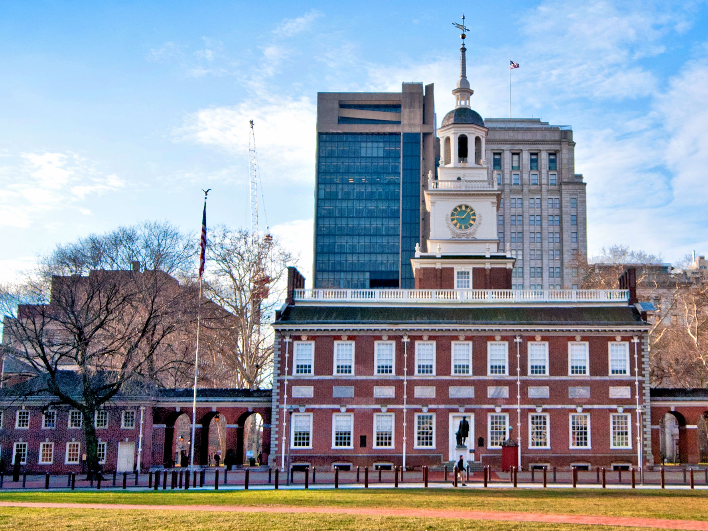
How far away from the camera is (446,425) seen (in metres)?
48.8

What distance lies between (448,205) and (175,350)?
20.2 m

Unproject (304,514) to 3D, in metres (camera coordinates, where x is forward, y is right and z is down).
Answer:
(22.75, -1.05, 5.44)

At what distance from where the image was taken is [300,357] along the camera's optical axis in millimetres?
49976

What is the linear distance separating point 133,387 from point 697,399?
1079 inches

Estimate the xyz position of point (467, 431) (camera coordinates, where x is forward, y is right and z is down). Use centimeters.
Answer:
(4855, 540, 788)

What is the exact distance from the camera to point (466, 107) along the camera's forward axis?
60327 mm

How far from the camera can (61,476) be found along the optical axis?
48.8 m

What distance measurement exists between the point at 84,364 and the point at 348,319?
42.0ft

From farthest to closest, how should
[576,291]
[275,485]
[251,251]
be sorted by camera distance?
[251,251], [576,291], [275,485]

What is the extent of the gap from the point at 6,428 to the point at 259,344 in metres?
19.6

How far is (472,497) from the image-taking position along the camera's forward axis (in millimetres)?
28793

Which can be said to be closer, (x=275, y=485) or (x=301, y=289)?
(x=275, y=485)

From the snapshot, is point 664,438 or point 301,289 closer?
point 301,289

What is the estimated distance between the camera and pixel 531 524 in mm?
19902

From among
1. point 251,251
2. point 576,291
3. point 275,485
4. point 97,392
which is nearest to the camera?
point 275,485

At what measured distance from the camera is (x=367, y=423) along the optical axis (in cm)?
4910

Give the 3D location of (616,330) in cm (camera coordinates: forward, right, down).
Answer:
(4857, 1263, 312)

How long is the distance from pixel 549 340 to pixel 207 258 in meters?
26.8

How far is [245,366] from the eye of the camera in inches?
2527

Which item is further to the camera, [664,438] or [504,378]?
[664,438]

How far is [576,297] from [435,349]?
8382 millimetres

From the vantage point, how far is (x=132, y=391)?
5095 cm
